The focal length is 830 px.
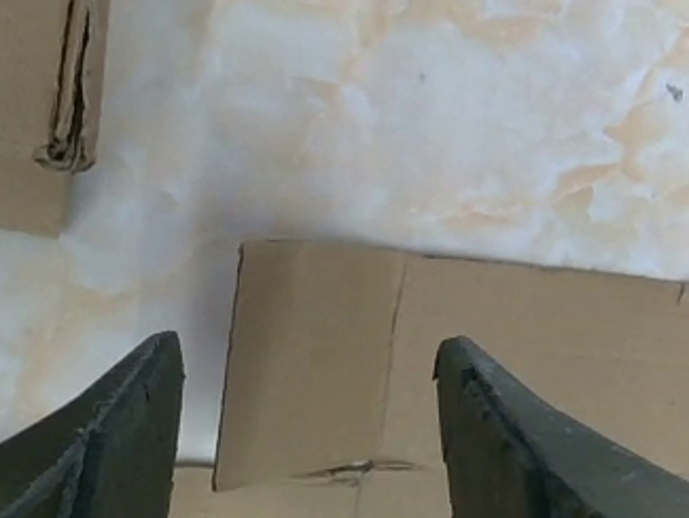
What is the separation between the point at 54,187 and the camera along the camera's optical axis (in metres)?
0.152

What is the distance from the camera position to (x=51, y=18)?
0.450ft

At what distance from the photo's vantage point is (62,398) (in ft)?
0.651

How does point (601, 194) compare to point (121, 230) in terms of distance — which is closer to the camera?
point (121, 230)

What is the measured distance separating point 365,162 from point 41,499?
15.6 centimetres

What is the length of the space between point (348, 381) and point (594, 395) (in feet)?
0.254

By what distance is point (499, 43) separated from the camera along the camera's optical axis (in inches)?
9.19

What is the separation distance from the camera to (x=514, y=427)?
0.332 feet

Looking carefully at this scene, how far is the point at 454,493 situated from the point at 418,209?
0.106 m

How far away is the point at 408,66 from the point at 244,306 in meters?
0.078

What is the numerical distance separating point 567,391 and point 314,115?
10.9 cm

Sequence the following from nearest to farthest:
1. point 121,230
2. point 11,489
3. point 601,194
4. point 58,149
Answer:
point 11,489 < point 58,149 < point 121,230 < point 601,194

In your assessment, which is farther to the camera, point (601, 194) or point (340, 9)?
point (601, 194)

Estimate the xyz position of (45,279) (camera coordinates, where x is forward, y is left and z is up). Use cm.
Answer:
(19.6, 7.2, -0.5)

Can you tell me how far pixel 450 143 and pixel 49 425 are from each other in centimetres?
15.4

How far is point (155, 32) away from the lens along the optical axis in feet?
0.665

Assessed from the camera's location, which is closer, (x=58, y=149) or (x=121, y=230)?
(x=58, y=149)

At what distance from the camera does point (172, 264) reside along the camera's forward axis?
206 millimetres

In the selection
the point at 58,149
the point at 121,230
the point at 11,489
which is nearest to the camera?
the point at 11,489

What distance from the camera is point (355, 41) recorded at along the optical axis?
0.220m

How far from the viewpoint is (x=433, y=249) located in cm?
22.9

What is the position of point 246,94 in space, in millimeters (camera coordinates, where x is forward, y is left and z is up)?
(211, 25, 42)

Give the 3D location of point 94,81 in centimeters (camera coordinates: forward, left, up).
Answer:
(13.9, 4.3, 3.0)
